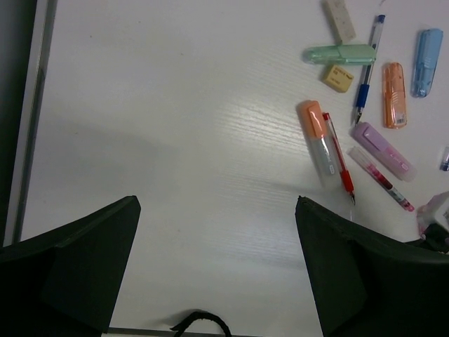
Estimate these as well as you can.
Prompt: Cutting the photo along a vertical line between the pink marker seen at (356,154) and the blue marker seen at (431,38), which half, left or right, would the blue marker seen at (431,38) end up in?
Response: right

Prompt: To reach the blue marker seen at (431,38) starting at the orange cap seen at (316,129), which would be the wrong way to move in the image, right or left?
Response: left

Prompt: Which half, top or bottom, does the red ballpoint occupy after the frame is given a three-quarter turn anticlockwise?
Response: bottom

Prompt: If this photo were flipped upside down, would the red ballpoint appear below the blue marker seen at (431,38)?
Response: no

